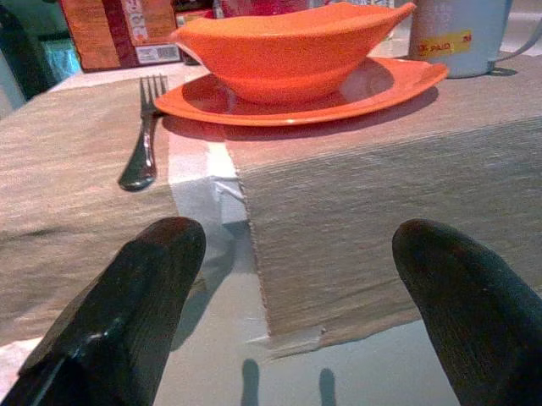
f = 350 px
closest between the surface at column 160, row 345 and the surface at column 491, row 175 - the surface at column 160, row 345
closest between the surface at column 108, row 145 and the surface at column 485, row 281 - the surface at column 485, row 281
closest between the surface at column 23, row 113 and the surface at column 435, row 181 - the surface at column 435, row 181
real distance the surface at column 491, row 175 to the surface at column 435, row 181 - 4 cm
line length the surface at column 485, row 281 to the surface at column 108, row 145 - 24 cm
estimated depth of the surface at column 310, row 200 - 21 cm
